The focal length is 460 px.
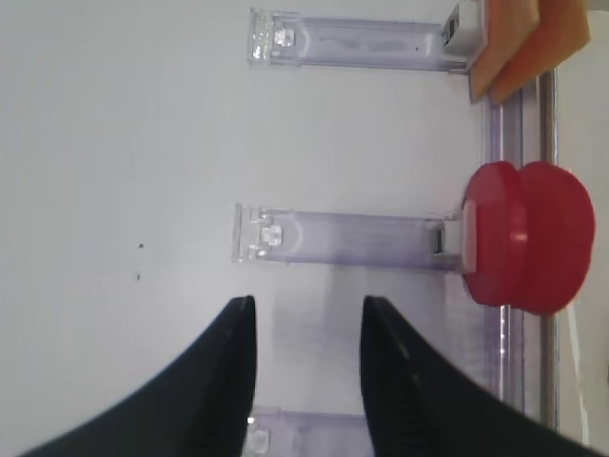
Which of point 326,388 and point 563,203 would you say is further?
point 326,388

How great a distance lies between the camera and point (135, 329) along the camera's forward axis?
0.300m

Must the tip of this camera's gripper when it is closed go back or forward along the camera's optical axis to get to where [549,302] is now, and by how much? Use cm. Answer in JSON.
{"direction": "forward", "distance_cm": 11.8}

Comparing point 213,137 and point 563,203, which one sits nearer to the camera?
point 563,203

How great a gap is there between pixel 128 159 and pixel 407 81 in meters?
0.199

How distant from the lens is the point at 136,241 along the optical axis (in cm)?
30.9

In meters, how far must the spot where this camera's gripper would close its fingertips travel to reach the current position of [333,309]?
0.187

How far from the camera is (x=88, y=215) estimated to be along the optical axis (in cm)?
31.1

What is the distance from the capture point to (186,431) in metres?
0.063

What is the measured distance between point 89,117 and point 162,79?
56 mm

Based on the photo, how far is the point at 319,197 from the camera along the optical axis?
0.313 meters

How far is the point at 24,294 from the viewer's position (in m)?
0.303

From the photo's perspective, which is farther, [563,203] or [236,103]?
[236,103]

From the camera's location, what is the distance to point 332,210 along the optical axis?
1.025ft

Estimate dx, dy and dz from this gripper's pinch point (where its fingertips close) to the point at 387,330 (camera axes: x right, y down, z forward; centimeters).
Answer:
(1.6, -0.3, -2.5)

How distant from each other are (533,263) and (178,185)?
0.219 m

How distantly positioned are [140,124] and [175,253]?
0.093 m

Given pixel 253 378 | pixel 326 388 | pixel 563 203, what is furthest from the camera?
pixel 326 388

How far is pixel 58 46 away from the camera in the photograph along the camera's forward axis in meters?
0.331

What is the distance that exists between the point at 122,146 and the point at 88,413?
0.172 meters

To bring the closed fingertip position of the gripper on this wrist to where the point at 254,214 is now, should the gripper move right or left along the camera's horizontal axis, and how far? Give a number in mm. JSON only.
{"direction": "left", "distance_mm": 35}

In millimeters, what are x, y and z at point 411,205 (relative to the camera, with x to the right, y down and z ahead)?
(71, -2, 313)

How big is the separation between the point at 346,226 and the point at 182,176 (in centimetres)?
11.6

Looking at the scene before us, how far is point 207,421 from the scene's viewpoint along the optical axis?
0.069 meters

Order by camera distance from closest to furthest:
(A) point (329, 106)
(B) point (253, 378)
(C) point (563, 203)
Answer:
(B) point (253, 378) < (C) point (563, 203) < (A) point (329, 106)

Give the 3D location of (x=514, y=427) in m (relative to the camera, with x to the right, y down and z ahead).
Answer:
(0.029, 0.030, 0.065)

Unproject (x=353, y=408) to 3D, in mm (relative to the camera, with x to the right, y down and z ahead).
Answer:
(30, 126, 294)
